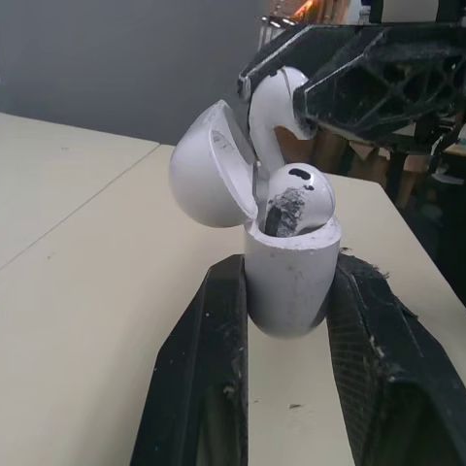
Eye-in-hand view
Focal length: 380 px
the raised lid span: 1.0 inches
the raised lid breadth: 0.7 inches
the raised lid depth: 3.0 inches
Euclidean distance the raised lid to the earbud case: 1.2 inches
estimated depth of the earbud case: 3.0 inches
